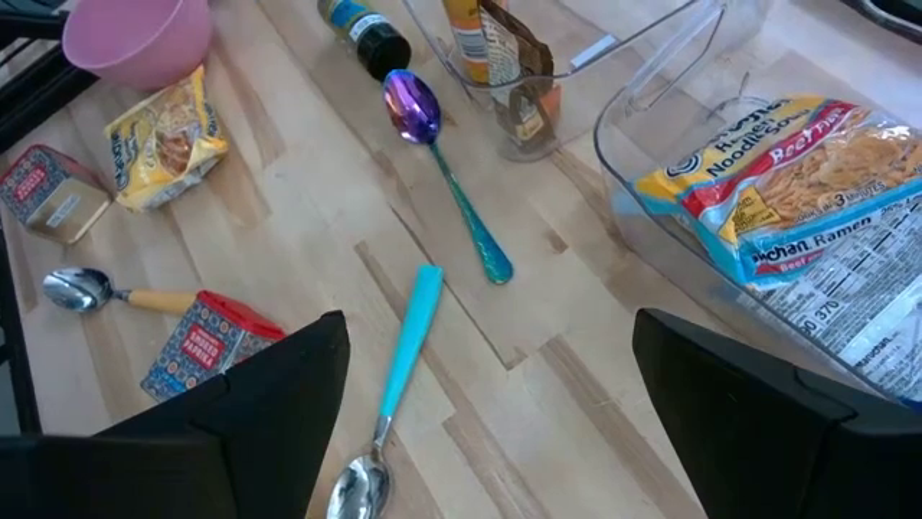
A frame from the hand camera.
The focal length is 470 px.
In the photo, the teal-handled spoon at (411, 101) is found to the left of the gripper.
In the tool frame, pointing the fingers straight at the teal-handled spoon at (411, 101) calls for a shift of 5.0 cm to the left and 3.8 cm up.
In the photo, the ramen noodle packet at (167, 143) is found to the left of the gripper.
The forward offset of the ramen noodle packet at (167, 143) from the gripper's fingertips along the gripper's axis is 33.5 cm.
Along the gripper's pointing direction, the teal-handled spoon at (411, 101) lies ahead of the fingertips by 30.7 cm.
